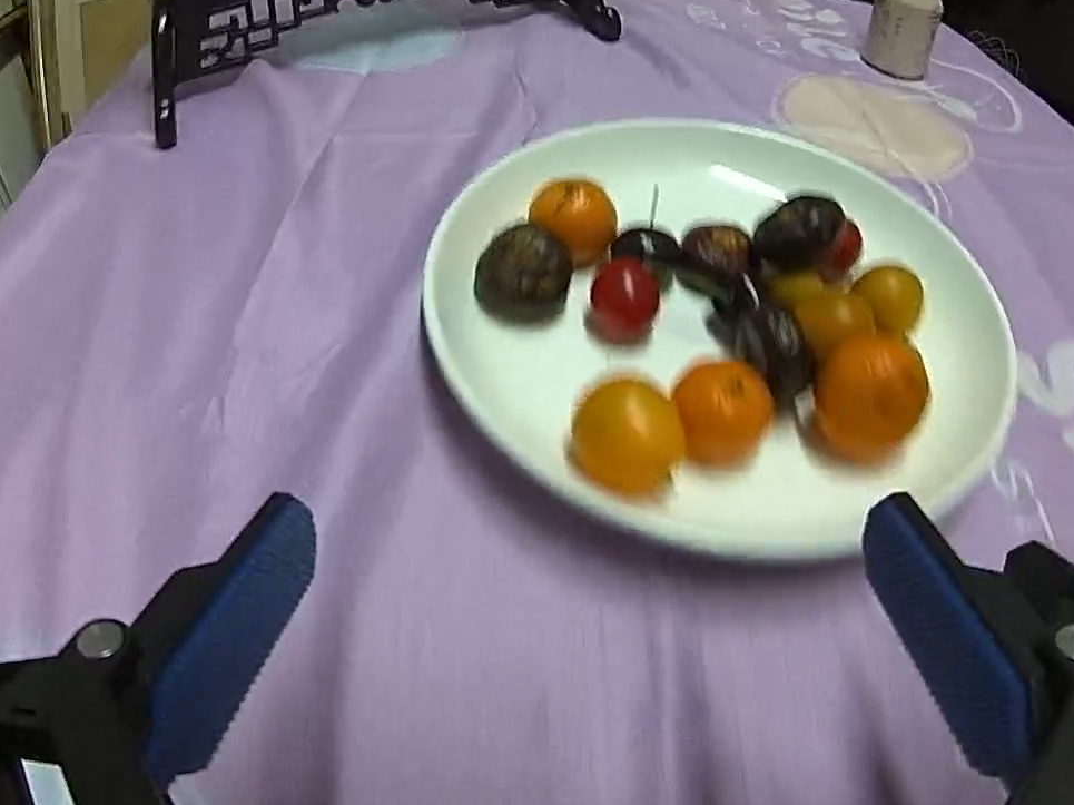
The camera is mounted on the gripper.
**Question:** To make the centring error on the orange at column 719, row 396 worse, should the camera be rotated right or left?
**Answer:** left

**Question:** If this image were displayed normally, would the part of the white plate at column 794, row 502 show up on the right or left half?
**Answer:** right

